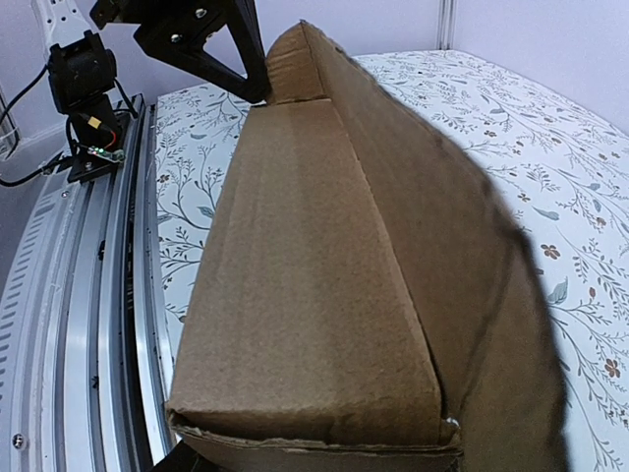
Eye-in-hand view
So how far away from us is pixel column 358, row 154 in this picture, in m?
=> 0.118 m.
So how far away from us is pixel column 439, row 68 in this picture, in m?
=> 0.571 m.
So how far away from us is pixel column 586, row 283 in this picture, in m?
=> 0.193 m.
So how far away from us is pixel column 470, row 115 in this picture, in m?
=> 0.400 m.
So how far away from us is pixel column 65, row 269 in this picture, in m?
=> 0.229 m.
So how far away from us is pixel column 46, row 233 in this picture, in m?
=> 0.265 m.
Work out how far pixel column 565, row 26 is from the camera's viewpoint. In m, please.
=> 0.425 m.
